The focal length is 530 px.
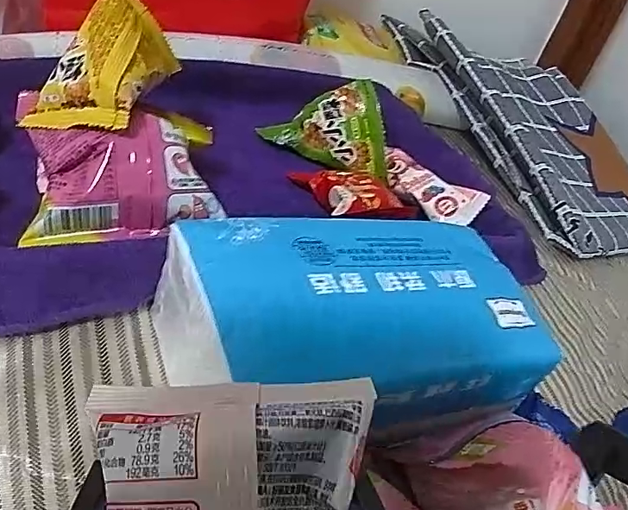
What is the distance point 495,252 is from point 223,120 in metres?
0.20

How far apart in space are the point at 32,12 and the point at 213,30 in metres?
0.18

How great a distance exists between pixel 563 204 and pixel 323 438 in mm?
383

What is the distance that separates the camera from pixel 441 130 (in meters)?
0.52

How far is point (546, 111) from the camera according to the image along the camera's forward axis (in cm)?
58.0

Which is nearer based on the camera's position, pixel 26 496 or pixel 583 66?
pixel 26 496

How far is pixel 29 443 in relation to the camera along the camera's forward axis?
161 mm

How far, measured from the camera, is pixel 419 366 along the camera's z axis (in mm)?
175

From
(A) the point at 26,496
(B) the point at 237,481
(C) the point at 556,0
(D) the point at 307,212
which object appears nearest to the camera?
(B) the point at 237,481

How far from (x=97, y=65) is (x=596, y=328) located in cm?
36.1

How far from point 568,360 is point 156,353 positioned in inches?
9.89

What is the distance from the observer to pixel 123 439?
0.09 metres

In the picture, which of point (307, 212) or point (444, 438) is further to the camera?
point (307, 212)

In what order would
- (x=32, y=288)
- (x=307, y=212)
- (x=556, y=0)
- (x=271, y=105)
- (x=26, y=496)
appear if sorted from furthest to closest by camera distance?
(x=556, y=0) → (x=271, y=105) → (x=307, y=212) → (x=32, y=288) → (x=26, y=496)

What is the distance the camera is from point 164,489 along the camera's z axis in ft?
0.28

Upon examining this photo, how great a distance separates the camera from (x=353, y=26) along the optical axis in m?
0.53

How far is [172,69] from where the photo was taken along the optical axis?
0.28 m

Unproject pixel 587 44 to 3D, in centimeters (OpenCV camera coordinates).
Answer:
(41.3, -32.2, 67.0)

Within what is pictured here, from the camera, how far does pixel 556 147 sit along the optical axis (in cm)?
52.8

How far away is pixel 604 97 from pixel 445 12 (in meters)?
0.27

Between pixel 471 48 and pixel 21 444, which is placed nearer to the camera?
pixel 21 444

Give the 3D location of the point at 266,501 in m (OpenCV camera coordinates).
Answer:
(-0.008, 0.047, 0.093)

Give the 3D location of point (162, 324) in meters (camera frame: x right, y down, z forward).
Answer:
(-0.061, 0.028, 0.208)
